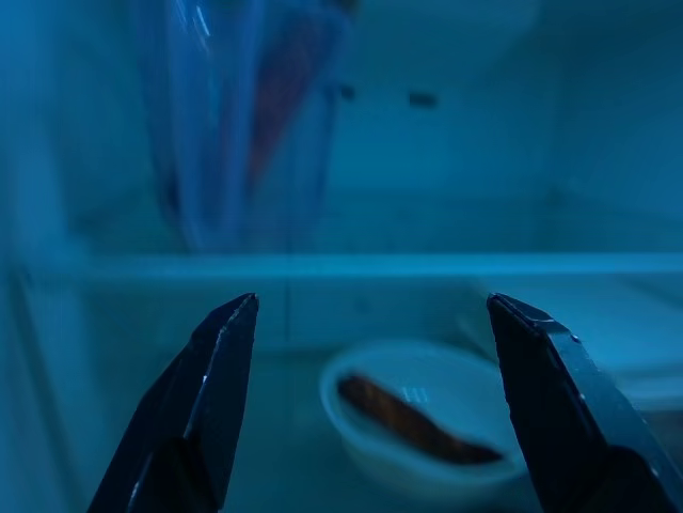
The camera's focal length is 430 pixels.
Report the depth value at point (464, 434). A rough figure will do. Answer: 33 centimetres.
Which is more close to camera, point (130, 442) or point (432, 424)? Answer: Point (130, 442).
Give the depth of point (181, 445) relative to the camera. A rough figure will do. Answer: 7 centimetres.
